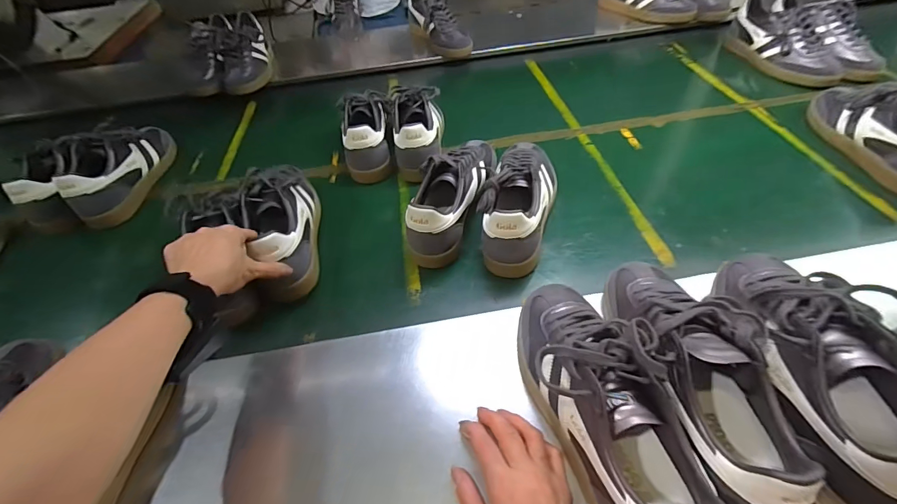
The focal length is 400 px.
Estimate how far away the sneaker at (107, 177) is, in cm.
70.1
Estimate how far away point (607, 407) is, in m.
0.308
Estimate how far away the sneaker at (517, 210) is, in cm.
59.0
